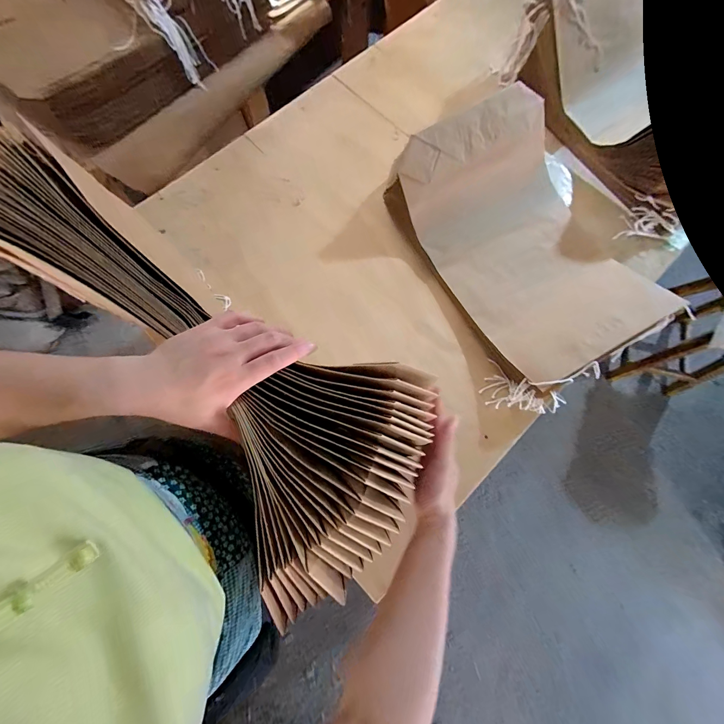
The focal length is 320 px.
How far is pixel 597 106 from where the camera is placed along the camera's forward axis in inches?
29.51

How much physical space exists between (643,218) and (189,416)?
98.9 centimetres

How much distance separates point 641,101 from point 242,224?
0.93 m

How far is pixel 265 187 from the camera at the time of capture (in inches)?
30.92

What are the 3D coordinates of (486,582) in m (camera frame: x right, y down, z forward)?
(0.484, 0.858, 1.235)

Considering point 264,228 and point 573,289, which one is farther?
point 264,228

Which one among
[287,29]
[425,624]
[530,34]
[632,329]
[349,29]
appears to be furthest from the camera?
[349,29]

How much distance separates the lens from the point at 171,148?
1039 millimetres

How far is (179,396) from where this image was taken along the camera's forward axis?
10.66 inches

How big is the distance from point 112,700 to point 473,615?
140.2cm

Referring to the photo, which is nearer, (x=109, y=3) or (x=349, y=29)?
(x=109, y=3)

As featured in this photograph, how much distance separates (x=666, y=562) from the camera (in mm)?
1026

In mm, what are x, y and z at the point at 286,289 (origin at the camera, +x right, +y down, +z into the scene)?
(-180, -171, 754)

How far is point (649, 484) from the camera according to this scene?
1.14 m

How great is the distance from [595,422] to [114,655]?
1.54 m

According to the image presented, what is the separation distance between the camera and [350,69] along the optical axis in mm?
871

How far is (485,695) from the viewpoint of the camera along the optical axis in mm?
1037

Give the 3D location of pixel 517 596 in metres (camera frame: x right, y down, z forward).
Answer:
(0.560, 0.847, 1.149)

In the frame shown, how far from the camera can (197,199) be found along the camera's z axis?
77.0cm

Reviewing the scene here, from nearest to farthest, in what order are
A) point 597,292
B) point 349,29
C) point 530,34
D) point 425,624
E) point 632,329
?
point 425,624, point 632,329, point 597,292, point 530,34, point 349,29

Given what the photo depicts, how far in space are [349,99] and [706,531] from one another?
5.636ft

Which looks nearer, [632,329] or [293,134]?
[632,329]

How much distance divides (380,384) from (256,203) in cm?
68.3
